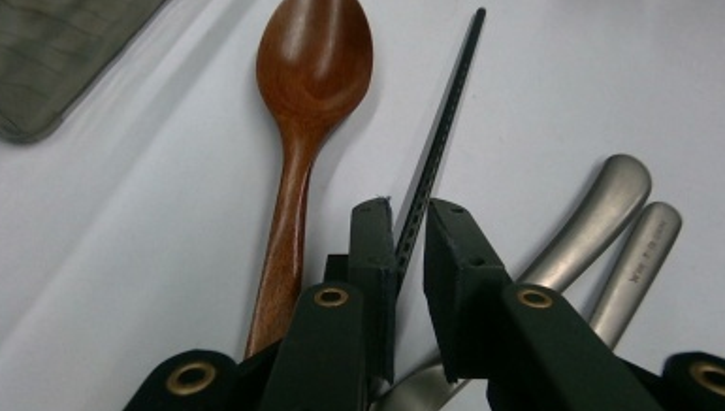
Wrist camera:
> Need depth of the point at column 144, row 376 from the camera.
about 10.8 cm
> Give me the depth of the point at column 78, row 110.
about 14.4 cm
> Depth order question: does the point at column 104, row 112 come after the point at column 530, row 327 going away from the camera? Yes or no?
yes
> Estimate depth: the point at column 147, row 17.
about 16.2 cm
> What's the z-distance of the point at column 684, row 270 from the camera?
about 13.5 cm
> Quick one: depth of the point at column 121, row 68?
about 15.5 cm
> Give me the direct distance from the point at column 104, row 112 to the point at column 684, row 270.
about 20.8 cm
